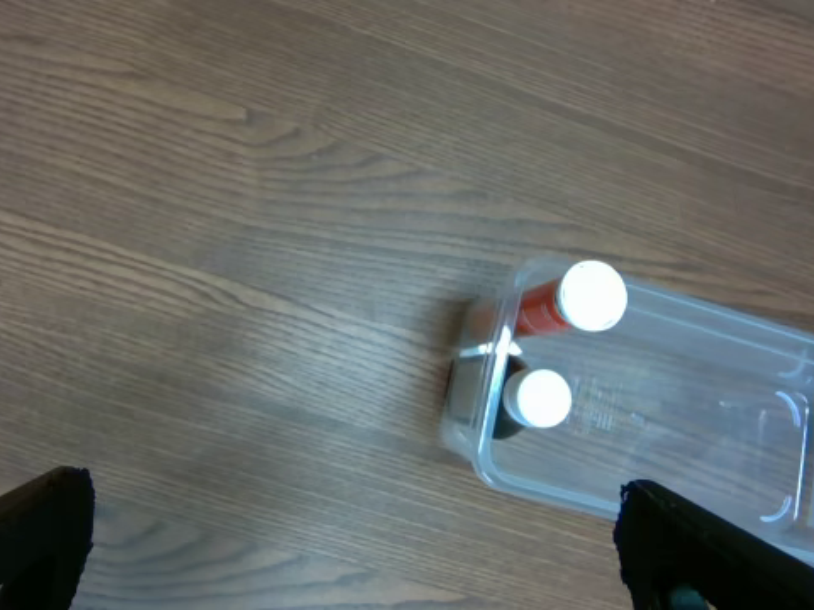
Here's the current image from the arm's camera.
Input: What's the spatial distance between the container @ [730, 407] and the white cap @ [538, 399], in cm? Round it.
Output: ~25 centimetres.
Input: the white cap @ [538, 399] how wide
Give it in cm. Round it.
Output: ~3 centimetres.
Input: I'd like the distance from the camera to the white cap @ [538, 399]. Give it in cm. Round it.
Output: ~28 centimetres.
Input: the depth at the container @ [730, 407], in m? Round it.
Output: ~0.43 metres.
